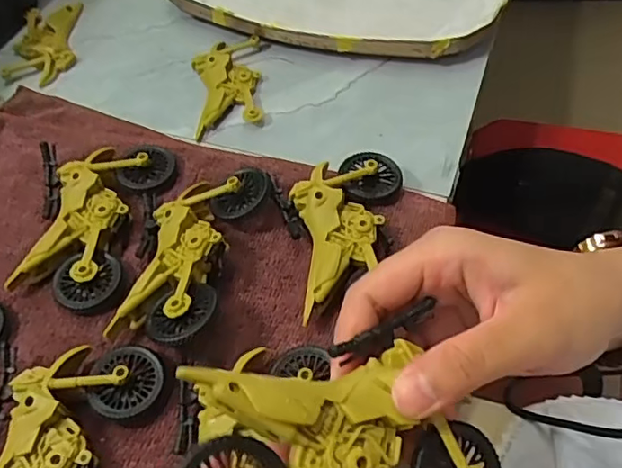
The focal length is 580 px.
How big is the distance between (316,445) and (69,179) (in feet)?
0.779

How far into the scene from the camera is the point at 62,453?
0.253 m

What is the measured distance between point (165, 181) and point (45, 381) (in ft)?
0.461

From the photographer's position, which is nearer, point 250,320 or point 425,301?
point 425,301

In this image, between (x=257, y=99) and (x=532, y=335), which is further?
(x=257, y=99)

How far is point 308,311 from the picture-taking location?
296mm

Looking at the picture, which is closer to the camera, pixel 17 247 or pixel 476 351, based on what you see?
pixel 476 351

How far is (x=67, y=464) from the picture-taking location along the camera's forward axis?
9.86 inches

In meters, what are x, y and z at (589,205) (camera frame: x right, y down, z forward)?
(0.323, -0.033, 0.674)

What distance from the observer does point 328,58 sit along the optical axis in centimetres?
44.3

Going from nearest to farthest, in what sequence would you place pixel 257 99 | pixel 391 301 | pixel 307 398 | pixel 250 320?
1. pixel 307 398
2. pixel 391 301
3. pixel 250 320
4. pixel 257 99

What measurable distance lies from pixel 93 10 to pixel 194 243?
29.5 cm

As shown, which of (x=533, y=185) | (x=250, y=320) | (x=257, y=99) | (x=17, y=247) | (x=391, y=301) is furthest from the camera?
(x=533, y=185)

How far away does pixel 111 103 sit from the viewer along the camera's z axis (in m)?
0.421

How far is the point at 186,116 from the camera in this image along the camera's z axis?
0.415 meters

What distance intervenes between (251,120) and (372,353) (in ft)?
0.765

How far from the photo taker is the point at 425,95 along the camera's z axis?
1.396 feet

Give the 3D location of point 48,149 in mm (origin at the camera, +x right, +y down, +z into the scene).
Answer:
(-161, -52, 356)

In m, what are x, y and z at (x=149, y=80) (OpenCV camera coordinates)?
(-0.121, -0.115, 0.437)

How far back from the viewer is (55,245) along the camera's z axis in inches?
12.56

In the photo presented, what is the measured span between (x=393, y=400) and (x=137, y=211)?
21.4cm

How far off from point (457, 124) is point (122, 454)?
0.973 ft

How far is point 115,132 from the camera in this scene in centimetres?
39.4
